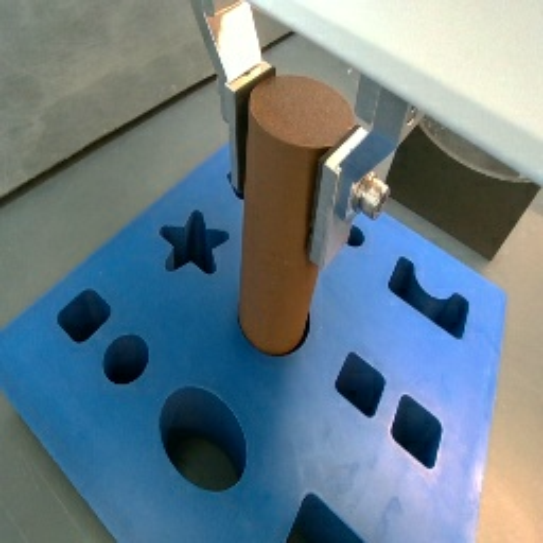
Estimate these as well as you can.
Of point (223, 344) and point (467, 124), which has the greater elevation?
point (467, 124)
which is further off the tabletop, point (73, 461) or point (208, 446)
point (73, 461)
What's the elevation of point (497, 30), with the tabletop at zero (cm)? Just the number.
18.8
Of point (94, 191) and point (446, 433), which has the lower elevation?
point (94, 191)
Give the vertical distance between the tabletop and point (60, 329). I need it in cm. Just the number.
5.0
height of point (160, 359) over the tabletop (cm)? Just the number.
5.0
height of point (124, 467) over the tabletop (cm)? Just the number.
5.0
